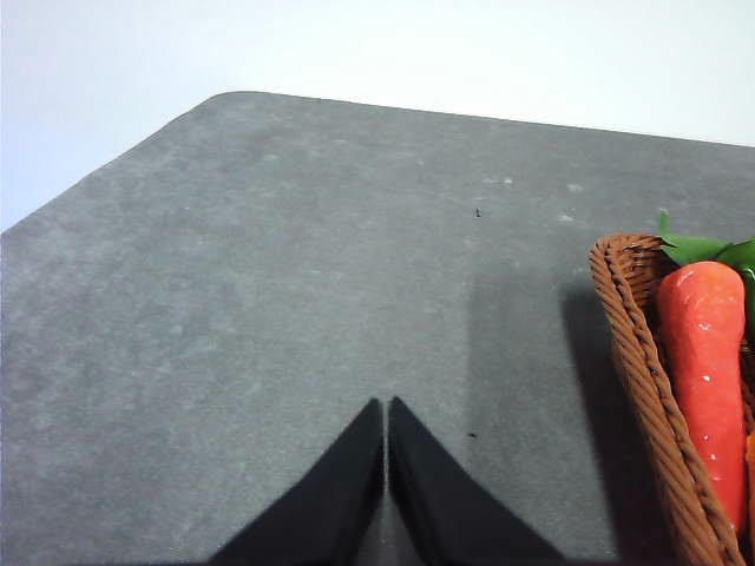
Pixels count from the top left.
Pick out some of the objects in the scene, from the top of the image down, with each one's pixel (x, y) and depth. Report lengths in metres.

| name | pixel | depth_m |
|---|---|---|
| green vegetable | [683, 250] | 0.304 |
| brown wicker basket | [628, 269] | 0.314 |
| red plastic vegetable | [701, 304] | 0.270 |

